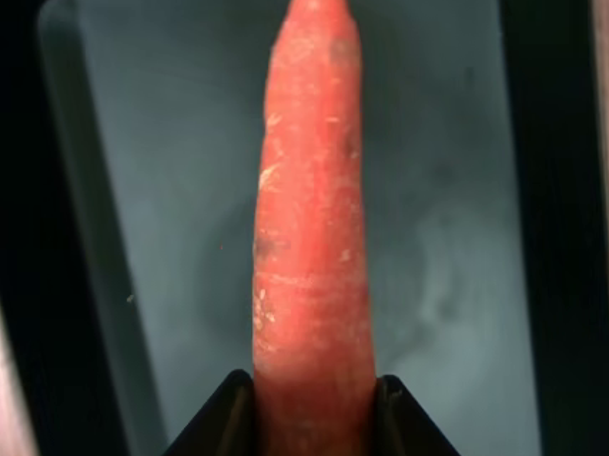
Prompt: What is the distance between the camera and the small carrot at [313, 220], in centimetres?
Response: about 8.7 centimetres

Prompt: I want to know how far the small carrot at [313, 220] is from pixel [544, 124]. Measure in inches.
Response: about 4.9 inches

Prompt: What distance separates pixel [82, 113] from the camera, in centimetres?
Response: about 17.6 centimetres

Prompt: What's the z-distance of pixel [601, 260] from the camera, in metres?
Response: about 0.173 metres

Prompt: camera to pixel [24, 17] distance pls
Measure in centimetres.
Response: about 17.2 centimetres

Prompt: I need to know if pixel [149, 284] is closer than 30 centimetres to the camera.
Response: yes

